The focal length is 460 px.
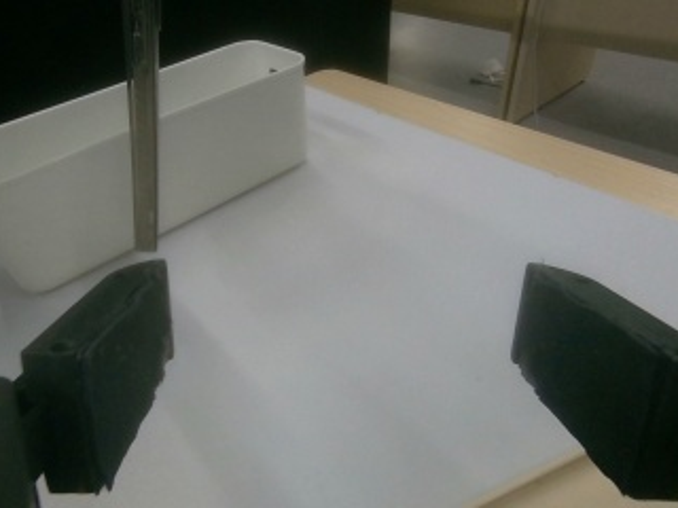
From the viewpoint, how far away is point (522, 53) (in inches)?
66.55

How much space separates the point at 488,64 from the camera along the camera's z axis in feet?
7.63

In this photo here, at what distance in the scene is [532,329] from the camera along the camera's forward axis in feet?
0.32

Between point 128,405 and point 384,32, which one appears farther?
point 384,32

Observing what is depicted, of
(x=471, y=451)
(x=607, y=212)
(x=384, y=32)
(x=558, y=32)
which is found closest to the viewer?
(x=471, y=451)

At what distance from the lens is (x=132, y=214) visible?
331mm

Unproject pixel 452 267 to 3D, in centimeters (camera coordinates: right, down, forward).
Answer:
(7.6, 0.9, 31.9)

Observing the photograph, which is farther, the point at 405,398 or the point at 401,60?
the point at 401,60

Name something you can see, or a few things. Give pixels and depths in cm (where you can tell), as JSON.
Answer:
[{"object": "white rectangular bin", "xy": [117, 159], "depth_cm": 30.4}, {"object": "thin upright strip", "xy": [140, 128]}]

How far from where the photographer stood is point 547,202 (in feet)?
1.20

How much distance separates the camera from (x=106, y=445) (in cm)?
6.7

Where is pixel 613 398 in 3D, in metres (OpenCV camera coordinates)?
(0.043, 0.023, 0.077)

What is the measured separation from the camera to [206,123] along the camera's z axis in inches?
13.23

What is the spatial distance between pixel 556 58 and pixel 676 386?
6.932ft

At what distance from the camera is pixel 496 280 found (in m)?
0.31

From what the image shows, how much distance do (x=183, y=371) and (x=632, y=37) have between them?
66.00 inches

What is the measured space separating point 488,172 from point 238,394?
0.28 meters

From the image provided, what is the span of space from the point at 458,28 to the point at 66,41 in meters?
2.48
